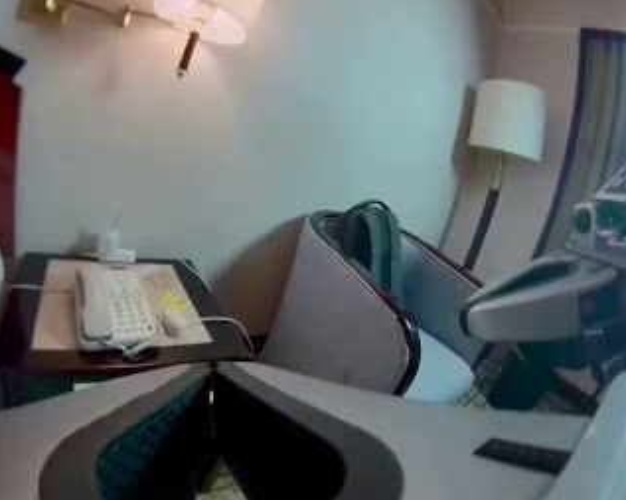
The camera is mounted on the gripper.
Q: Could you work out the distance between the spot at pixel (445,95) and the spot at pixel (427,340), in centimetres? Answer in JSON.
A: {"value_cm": 124.2}
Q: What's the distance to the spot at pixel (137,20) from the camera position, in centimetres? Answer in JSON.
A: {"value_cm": 52.6}
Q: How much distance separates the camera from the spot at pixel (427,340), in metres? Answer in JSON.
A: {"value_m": 1.242}
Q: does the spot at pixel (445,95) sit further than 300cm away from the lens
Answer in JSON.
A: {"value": false}
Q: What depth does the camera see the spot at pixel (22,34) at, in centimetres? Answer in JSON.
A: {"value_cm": 35.6}
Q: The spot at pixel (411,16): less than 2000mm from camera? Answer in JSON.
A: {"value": true}
